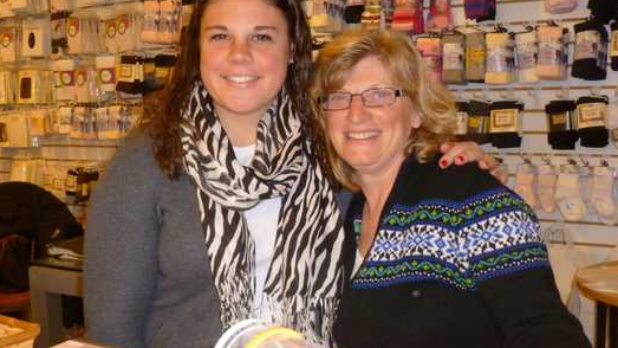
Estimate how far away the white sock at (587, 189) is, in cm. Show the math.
Edges: (586, 162), (586, 216)
Real size ≈ 26.8 cm
Size in pixels = 216 − 162 = 54 px
Focal length ≈ 690 px
Depth = focal length × real size / size in pixels = 690 × 26.8 / 54 = 342.4 cm
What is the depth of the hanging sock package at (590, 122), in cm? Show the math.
Edges: (591, 96), (593, 148)
Real size ≈ 25.0 cm
Size in pixels = √((593 − 591)² + (148 − 96)²) = 52 px
Depth = focal length × real size / size in pixels = 690 × 25.0 / 52 = 331.7 cm
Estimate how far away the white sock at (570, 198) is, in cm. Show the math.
Edges: (565, 168), (574, 221)
Real size ≈ 26.6 cm
Size in pixels = √((574 − 565)² + (221 − 168)²) = 54 px
Depth = focal length × real size / size in pixels = 690 × 26.6 / 54 = 339.9 cm
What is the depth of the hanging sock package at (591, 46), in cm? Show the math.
Edges: (588, 20), (588, 80)
Real size ≈ 28.6 cm
Size in pixels = 80 − 20 = 60 px
Depth = focal length × real size / size in pixels = 690 × 28.6 / 60 = 328.9 cm
